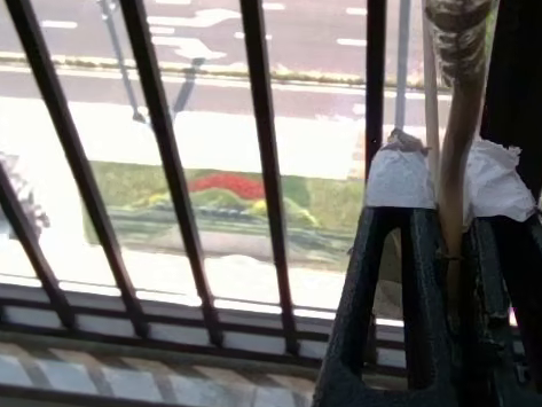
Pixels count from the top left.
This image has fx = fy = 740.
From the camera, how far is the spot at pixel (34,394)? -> 135cm, roughly.
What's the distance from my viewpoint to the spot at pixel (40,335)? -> 137cm from the camera.
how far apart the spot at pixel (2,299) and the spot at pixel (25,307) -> They're about 4cm apart.
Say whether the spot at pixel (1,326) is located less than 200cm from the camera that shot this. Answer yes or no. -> Yes
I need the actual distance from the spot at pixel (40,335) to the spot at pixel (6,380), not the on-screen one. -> 9cm
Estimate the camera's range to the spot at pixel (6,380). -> 136cm, roughly.
